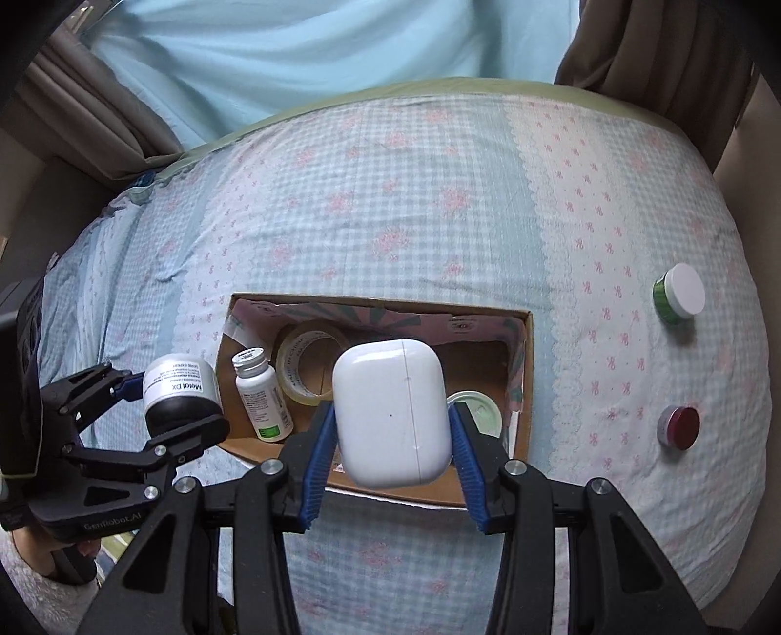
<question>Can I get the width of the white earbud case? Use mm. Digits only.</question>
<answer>36</answer>
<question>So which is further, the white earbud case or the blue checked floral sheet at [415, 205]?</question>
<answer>blue checked floral sheet</answer>
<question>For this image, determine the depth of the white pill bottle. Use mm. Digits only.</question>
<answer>287</answer>
